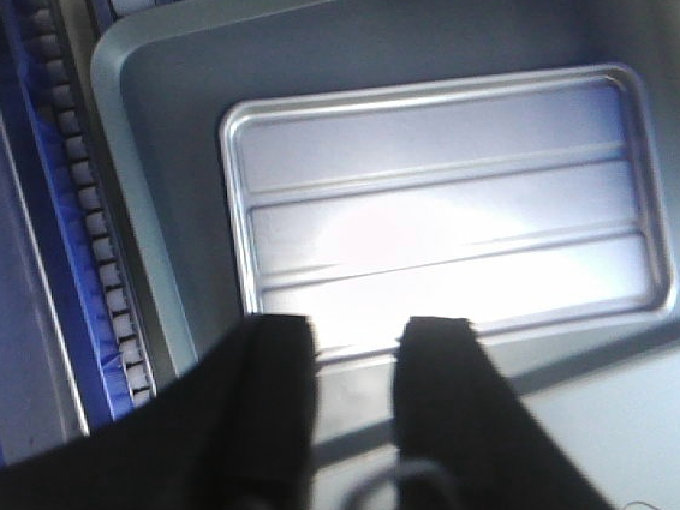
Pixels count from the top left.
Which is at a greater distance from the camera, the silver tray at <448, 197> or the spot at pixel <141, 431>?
The silver tray at <448, 197>.
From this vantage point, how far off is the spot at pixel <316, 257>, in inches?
12 in.
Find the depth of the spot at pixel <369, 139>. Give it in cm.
32 cm.
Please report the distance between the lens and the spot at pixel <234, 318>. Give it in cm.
30 cm.
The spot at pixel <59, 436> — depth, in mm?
268 mm.
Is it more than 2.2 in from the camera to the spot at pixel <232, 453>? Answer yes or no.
Yes.
